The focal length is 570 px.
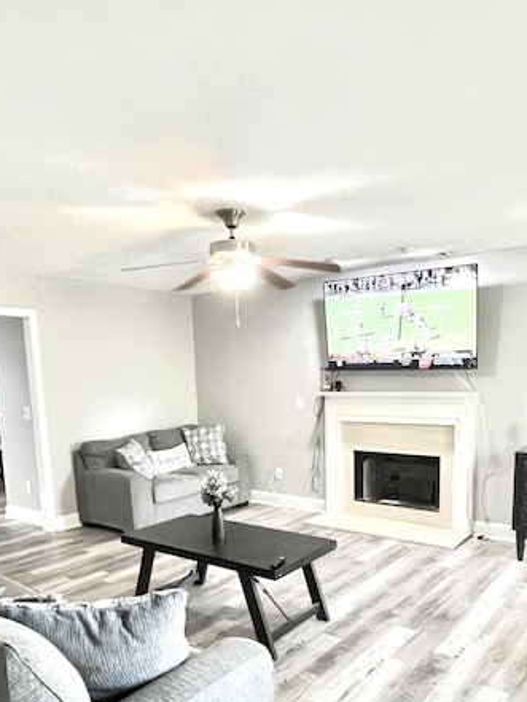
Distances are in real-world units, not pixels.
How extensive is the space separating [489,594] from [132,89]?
3488 mm

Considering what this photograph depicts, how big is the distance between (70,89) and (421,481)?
4460mm

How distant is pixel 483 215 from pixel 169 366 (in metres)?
4.01

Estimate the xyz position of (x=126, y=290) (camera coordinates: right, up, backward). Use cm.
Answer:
(-146, 57, -645)

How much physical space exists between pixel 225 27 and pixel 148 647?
5.96 feet

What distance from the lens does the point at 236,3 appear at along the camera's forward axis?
1.76 metres

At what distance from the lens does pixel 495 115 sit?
95.4 inches

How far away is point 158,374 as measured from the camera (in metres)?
6.68

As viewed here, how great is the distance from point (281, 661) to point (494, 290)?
3621 mm

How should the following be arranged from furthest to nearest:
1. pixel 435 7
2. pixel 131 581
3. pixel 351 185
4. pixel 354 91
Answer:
pixel 131 581, pixel 351 185, pixel 354 91, pixel 435 7

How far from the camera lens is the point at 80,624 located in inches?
59.7

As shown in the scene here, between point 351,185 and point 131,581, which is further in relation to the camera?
point 131,581

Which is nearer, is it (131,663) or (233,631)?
(131,663)

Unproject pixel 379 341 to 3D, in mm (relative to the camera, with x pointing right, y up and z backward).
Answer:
(1100, 38, -5428)

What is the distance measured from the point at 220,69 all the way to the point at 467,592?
11.0 ft

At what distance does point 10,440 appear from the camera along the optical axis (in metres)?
6.11

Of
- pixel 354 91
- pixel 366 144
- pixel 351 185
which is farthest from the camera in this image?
pixel 351 185

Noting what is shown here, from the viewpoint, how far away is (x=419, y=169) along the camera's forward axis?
9.92ft

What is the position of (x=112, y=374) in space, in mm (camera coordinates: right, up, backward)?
(-1600, -318, -6204)

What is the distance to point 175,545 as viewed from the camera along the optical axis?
333 cm

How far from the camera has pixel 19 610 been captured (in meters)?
1.49

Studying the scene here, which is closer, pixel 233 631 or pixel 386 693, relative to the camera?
pixel 386 693

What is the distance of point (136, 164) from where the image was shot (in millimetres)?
2870
